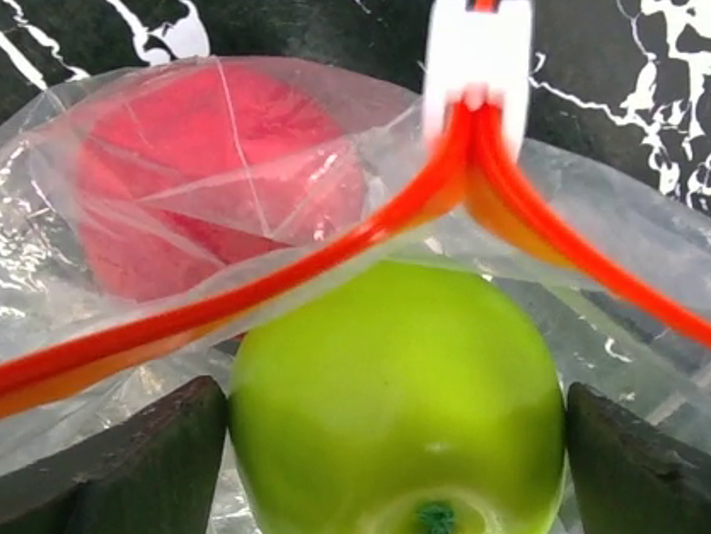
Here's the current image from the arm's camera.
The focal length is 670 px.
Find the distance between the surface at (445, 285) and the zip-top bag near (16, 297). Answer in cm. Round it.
About 14 centimetres

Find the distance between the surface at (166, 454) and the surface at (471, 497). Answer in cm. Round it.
About 6 centimetres

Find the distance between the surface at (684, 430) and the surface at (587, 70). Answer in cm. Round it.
About 16 centimetres

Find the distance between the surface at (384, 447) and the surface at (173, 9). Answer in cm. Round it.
About 16 centimetres

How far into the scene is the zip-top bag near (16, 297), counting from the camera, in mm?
About 212 millimetres

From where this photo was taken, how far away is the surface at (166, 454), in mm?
About 103 millimetres

